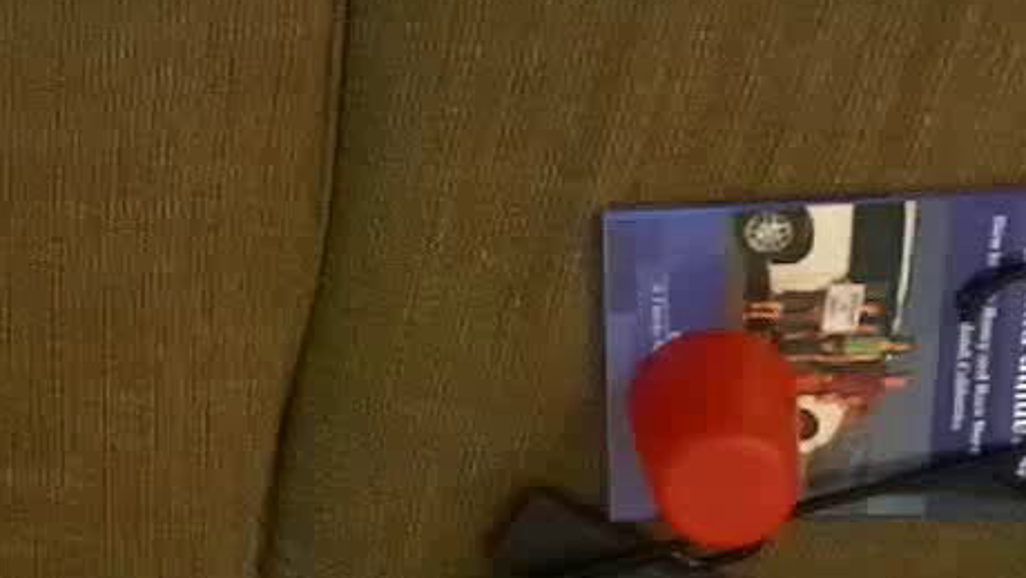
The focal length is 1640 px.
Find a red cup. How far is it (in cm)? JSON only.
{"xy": [710, 398], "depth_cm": 69.0}
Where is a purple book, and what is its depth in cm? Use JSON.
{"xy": [828, 275], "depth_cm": 70.8}
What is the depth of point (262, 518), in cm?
82.2
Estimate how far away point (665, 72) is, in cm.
68.1
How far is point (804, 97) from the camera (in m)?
0.677
